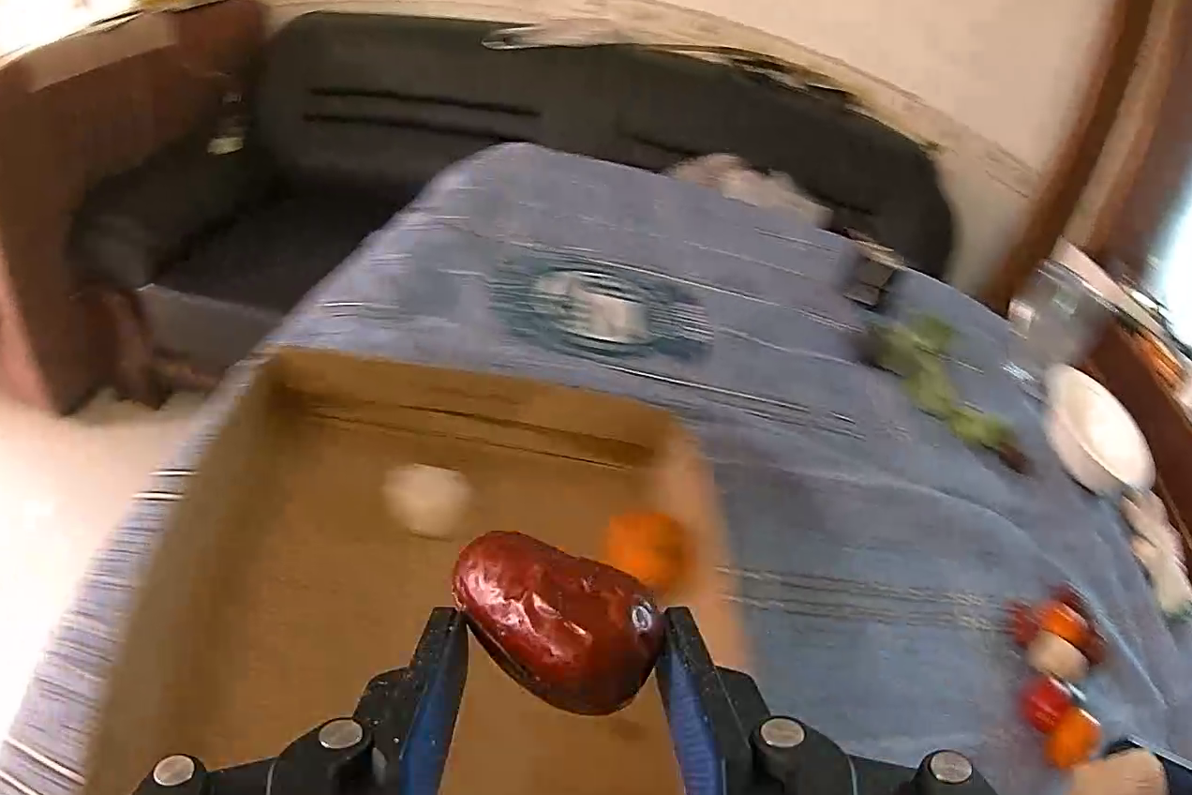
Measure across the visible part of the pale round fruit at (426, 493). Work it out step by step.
Physical size ≈ 3.0 cm
Opposite edges: (420, 536), (431, 466)
Size in the image = sqrt((431 - 420)^2 + (536 - 466)^2) = 71 px
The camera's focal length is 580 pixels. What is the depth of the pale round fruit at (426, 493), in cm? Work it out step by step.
Depth = focal length * physical size / size in the image = 580 * 3.0 / 71 = 24.5 cm
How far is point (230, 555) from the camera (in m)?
0.209
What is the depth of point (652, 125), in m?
1.119
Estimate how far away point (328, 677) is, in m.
0.189
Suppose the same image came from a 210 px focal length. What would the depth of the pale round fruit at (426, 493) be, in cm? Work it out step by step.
Depth = focal length * physical size / size in the image = 210 * 3.0 / 71 = 8.9 cm
